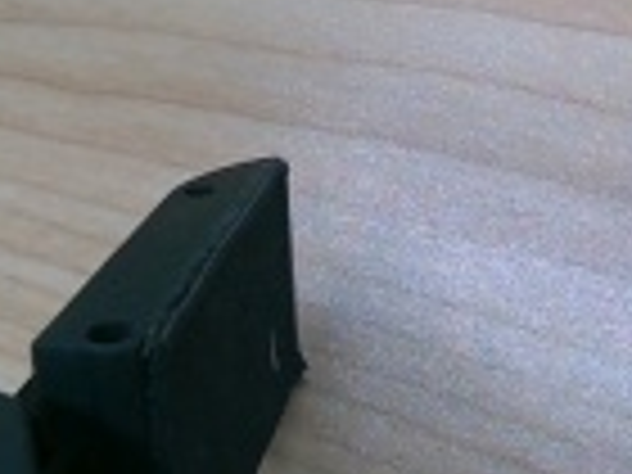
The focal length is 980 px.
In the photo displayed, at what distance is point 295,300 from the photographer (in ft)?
0.371

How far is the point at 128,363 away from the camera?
0.216 feet

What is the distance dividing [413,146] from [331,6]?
2.5 centimetres

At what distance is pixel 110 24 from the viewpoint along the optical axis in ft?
0.443

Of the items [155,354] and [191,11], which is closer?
[155,354]

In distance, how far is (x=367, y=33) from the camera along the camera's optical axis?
0.420 feet

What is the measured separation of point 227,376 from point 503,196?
48 mm

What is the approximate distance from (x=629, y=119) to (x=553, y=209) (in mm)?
16

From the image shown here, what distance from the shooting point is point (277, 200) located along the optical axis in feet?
0.292

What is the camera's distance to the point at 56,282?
0.119 meters

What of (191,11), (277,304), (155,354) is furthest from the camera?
(191,11)

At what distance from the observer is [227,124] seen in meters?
0.125

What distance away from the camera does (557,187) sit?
114mm

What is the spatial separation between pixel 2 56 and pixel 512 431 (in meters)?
0.082

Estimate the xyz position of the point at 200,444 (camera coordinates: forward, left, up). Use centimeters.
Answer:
(7.3, 0.8, -1.5)

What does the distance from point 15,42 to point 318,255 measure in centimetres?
5.2

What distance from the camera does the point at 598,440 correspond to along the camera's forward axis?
0.329ft

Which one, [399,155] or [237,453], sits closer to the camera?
[237,453]

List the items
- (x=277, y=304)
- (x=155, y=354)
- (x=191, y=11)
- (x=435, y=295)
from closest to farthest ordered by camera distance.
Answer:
(x=155, y=354)
(x=277, y=304)
(x=435, y=295)
(x=191, y=11)

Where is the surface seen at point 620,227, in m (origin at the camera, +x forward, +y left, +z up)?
(0.110, -0.035, 0.001)

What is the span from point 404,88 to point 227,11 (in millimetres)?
27

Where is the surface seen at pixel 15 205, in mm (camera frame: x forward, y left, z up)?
(125, 34, 4)

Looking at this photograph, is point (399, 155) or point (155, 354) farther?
point (399, 155)
